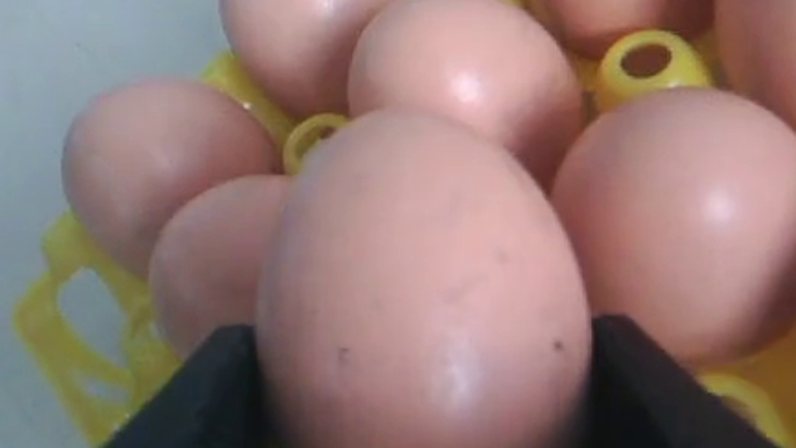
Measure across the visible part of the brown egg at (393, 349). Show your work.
True span ≈ 3.8 cm
Edges: (257, 332), (586, 373)
Span in pixels = √((586 - 257)² + (373 - 332)²) = 332 px
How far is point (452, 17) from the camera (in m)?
0.16
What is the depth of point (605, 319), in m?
0.12
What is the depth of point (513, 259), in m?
0.10
